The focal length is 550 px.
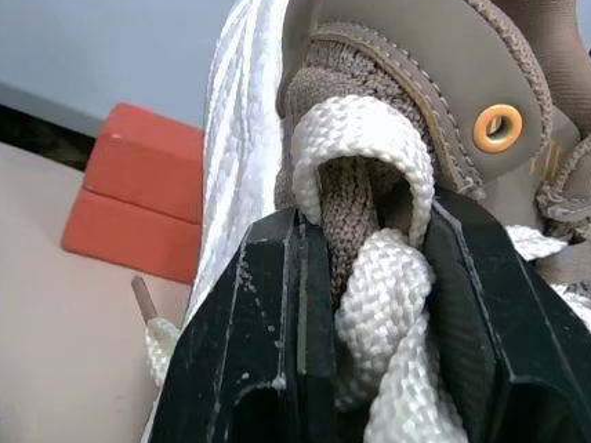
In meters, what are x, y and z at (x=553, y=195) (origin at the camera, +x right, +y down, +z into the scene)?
(0.053, -0.005, 0.109)

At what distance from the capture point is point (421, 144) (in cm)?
8.2

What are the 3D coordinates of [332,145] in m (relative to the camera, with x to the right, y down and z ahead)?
(0.005, -0.011, 0.076)

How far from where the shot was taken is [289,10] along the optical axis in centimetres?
10.9

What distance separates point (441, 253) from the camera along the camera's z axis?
7.4 centimetres

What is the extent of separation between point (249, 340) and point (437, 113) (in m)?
0.046

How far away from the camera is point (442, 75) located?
3.31 inches

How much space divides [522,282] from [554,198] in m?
0.051

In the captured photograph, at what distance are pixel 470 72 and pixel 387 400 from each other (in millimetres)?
51

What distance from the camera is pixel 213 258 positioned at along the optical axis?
0.122m

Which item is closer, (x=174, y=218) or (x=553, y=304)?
(x=553, y=304)

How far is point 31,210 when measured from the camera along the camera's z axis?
1.447 feet

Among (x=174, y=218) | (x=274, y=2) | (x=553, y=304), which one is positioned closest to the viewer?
(x=553, y=304)

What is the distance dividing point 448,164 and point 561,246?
0.032 metres

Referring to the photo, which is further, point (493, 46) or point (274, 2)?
point (274, 2)

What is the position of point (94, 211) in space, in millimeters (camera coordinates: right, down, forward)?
(-149, -8, 406)

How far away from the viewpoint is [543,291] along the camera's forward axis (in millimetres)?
65

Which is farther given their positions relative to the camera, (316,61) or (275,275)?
(316,61)

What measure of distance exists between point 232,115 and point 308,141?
0.055 m

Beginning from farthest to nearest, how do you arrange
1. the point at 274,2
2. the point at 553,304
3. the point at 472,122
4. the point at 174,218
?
the point at 174,218 → the point at 274,2 → the point at 472,122 → the point at 553,304

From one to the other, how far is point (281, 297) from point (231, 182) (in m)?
0.062

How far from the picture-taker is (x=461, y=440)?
2.50 inches

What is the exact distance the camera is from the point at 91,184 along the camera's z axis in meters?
0.409
